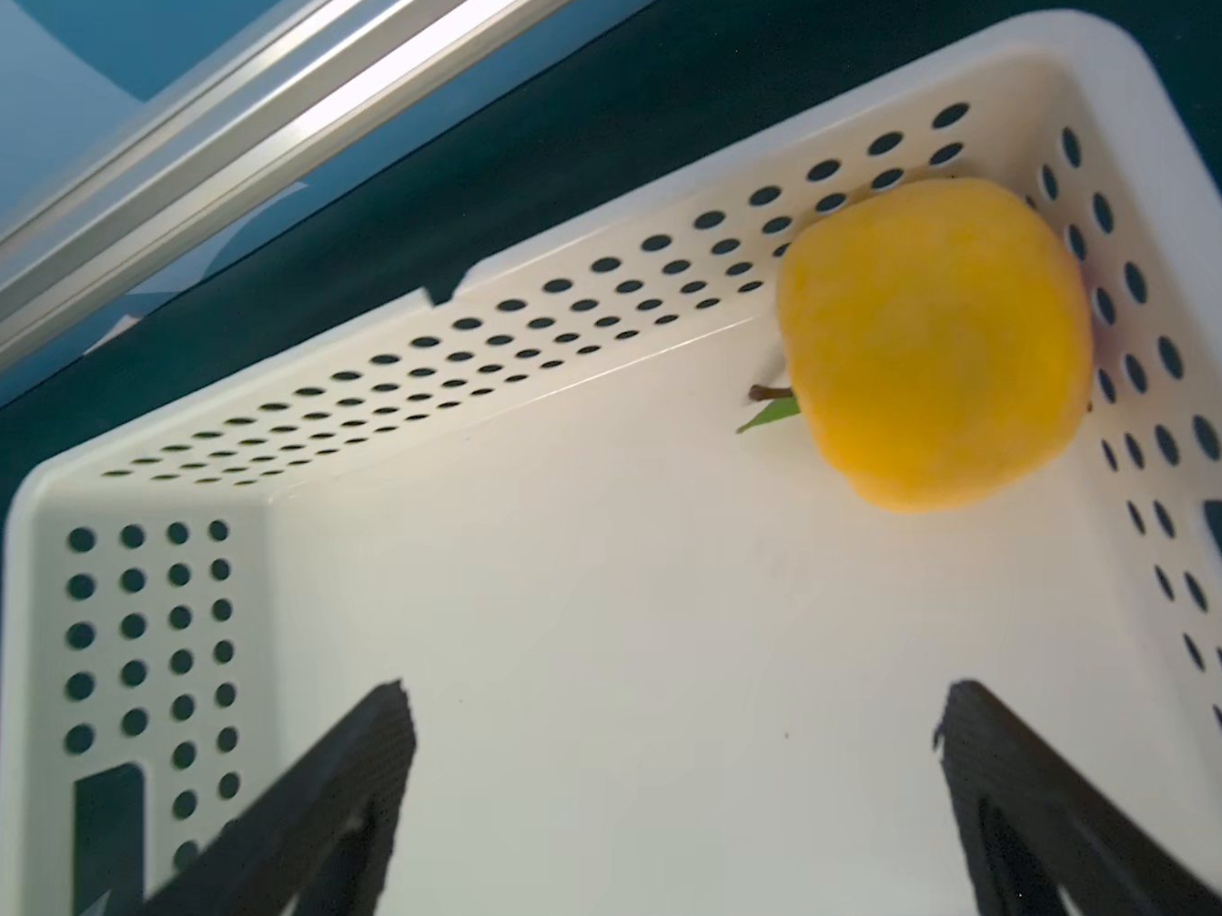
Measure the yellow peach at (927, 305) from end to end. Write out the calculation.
Real size ≈ 7.0 cm
Edge pixels: (884, 192), (997, 490)
Size in pixels = √((997 - 884)² + (490 - 192)²) = 319 px
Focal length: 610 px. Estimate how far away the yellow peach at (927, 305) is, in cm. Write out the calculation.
Distance from the camera = focal length × real size / size in pixels = 610 × 7.0 / 319 = 13.4 cm
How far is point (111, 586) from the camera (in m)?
0.214
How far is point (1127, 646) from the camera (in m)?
0.164
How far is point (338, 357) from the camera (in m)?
0.175
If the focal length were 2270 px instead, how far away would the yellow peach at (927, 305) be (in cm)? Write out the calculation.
Distance from the camera = focal length × real size / size in pixels = 2270 × 7.0 / 319 = 49.8 cm
